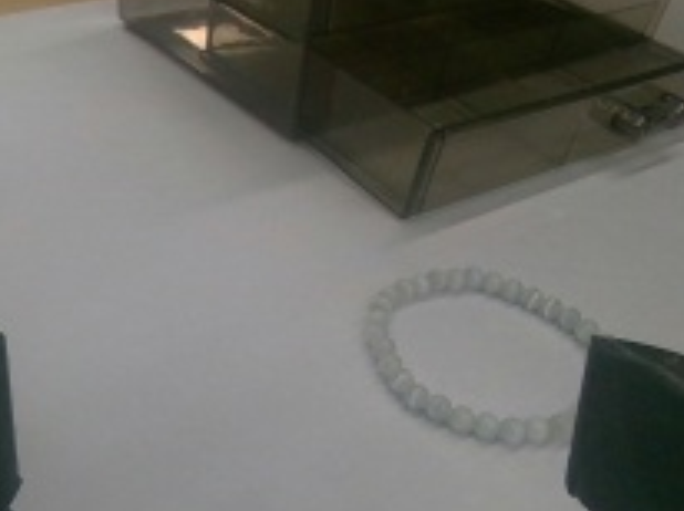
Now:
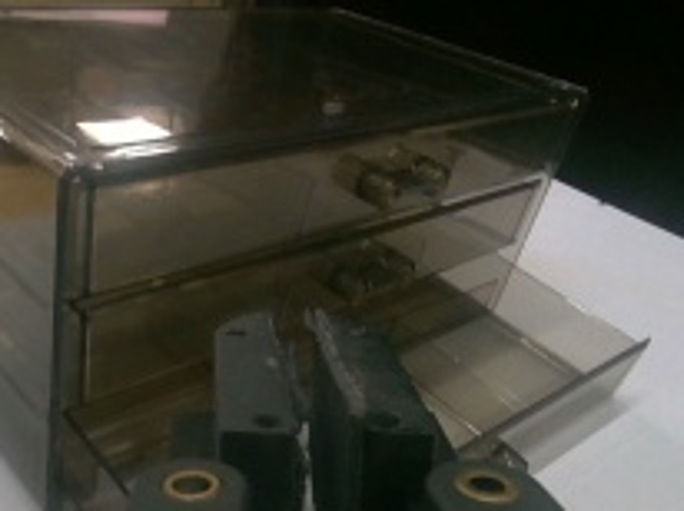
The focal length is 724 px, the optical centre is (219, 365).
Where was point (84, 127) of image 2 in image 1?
out of view
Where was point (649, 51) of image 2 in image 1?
out of view
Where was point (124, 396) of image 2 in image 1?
[358, 34]
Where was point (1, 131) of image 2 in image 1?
out of view
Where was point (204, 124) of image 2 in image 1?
out of view
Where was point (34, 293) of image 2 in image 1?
out of view
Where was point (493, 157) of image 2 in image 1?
out of view
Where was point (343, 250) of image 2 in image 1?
out of view
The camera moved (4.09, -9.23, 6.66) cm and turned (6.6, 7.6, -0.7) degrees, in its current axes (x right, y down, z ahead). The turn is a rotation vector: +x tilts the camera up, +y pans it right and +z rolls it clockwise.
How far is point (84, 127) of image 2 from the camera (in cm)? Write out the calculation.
Match in image 1: out of view, so can't triangulate
Depth ≈ 16.5 cm
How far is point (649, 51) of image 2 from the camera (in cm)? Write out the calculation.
Match in image 1: out of view, so can't triangulate
Depth ≈ 73.4 cm
